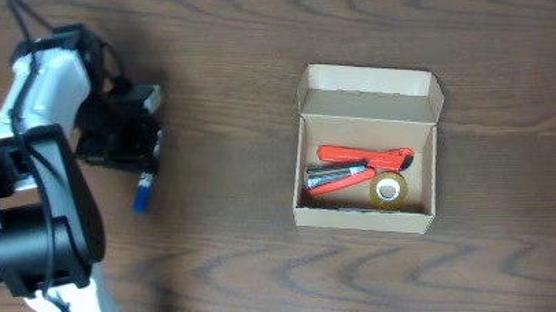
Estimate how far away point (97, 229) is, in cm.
56.9
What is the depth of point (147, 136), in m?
0.836
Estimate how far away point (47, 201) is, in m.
0.514
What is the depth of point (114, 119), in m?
0.792
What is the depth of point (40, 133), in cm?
51.7
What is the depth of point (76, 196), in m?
0.526
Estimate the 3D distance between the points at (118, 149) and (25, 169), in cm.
28.7
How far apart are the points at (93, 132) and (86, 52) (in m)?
0.121
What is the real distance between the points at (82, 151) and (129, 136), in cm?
7.4
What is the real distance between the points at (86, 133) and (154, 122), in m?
0.088
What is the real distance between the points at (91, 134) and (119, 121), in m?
0.039
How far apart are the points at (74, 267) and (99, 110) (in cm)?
28.6
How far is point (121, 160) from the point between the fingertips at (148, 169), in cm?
8.2
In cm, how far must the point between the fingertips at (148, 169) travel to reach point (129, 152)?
10.5
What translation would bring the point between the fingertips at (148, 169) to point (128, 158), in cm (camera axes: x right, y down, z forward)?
0.5, -1.3, -10.6
